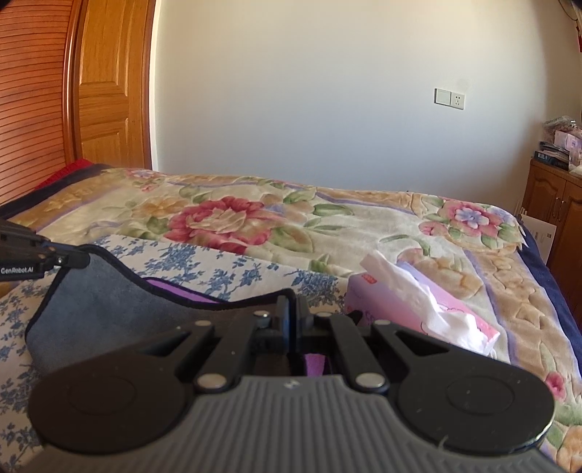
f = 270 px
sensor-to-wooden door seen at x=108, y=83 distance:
3.9 feet
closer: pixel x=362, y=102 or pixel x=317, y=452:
pixel x=317, y=452
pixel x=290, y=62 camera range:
4.2 feet
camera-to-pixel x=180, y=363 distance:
0.2 feet
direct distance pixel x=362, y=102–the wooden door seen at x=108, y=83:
5.1 feet
